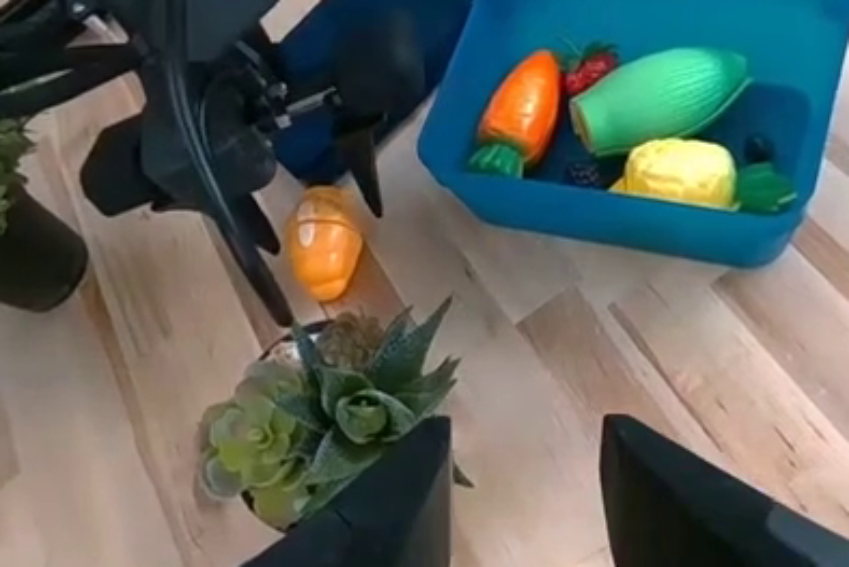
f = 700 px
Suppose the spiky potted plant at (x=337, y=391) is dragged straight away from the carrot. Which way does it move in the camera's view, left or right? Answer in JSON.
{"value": "left"}
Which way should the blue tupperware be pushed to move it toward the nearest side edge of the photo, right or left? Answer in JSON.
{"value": "right"}
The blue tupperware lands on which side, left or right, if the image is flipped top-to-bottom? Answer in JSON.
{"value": "right"}
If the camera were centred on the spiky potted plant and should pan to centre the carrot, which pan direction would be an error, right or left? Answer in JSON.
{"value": "left"}
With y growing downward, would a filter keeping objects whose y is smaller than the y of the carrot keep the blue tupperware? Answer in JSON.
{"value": "yes"}
